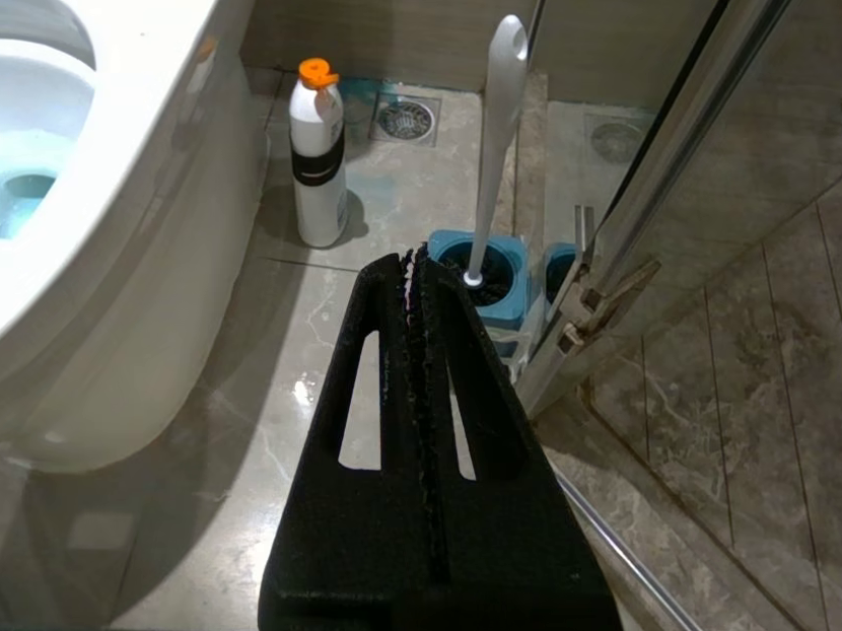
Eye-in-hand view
Input: Using a camera frame where z increases straight out from the lens, is the z value of the orange cap located at x=312, y=71 larger than that of the floor drain?
Output: no
Input: If the floor drain and the orange cap located at x=312, y=71 swapped places, would the floor drain end up closer to the camera than it is now?
Output: yes
